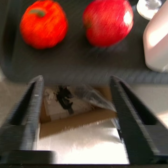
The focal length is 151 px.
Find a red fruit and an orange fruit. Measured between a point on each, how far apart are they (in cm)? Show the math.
Red fruit: pixel (107, 22), depth ≈ 23.6 cm
Orange fruit: pixel (43, 23), depth ≈ 25.1 cm
Difference in the image plane ≈ 10.2 cm
Depth difference = 25.1 − 23.6 = 1.5 cm
Straight-line distance = √(difference in the image plane² + depth difference²) = √(10.2² + 1.5²) = 10.3 cm
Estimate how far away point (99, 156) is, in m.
1.018
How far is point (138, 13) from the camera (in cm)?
33.6
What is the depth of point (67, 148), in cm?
102.1
